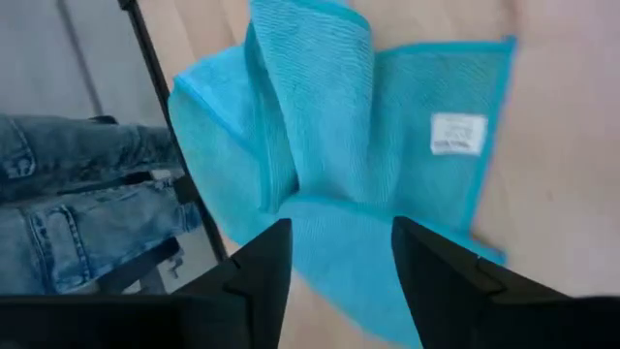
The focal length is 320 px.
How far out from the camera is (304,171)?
0.197 meters

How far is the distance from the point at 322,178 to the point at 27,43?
282.2 centimetres

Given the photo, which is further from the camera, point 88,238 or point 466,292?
point 88,238

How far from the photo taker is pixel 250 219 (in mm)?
252

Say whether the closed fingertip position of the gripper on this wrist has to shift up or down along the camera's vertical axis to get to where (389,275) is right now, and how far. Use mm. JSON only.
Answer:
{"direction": "down", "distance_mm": 41}

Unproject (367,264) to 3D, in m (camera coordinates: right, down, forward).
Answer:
(0.034, 0.052, 0.186)

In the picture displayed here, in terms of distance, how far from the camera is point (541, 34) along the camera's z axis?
5.85 inches

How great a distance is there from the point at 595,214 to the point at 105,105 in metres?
2.145

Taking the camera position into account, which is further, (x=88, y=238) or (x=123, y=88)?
(x=123, y=88)

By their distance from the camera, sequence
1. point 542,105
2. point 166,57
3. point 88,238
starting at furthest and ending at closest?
point 88,238
point 166,57
point 542,105

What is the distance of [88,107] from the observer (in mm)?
1878

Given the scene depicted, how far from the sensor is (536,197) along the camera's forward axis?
164mm

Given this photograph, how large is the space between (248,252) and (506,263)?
0.166 meters

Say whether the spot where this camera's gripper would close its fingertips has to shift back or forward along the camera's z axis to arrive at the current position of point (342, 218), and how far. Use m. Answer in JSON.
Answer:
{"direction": "forward", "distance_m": 0.070}

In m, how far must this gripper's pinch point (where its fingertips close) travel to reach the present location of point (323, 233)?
0.078

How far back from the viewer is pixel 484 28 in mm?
159

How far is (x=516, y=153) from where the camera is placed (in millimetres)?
164

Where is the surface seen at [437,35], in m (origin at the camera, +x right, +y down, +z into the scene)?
(0.069, -0.077, 0.170)

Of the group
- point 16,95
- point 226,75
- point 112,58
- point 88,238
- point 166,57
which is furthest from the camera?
point 16,95

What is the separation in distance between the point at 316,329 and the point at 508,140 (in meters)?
0.204

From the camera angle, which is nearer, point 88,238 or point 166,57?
point 166,57

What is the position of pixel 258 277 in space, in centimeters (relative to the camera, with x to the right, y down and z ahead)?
(-1.1, 2.1, 6.4)

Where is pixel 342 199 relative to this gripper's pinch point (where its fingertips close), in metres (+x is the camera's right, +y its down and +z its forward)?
(0.008, -0.006, 0.075)

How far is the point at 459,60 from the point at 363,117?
5.9 centimetres

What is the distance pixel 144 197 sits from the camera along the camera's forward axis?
0.596m

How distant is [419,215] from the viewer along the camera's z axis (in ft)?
0.613

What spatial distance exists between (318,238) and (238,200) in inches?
3.73
